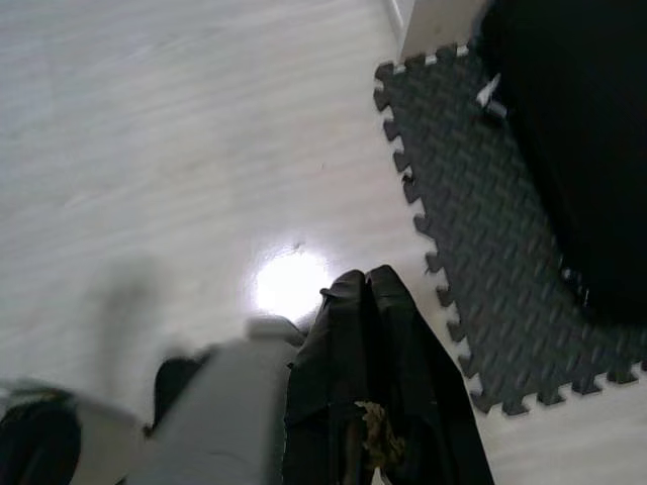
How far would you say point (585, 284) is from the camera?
578 millimetres

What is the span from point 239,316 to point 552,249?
481 mm

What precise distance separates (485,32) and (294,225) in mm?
433

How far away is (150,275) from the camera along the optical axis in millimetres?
656

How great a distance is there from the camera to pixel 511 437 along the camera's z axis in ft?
1.89

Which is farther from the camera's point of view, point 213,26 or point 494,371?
point 213,26

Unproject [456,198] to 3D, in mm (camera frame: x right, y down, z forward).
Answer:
(207, -61, 633)

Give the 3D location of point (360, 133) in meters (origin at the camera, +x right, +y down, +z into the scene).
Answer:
(0.062, -0.170, 0.671)

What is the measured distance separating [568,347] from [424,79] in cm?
46.3

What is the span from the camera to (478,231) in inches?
24.41

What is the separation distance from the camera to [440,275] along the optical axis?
622 millimetres

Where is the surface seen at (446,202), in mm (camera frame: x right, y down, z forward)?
(191, -55, 632)

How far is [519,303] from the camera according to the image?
598mm

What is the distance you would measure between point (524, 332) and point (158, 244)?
0.58 meters

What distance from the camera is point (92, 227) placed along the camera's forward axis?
26.57 inches

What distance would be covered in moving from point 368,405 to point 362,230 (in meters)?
0.59

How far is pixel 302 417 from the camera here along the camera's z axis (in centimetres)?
6.4

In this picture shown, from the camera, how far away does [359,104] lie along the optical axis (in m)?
0.68

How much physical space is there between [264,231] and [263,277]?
0.07 m
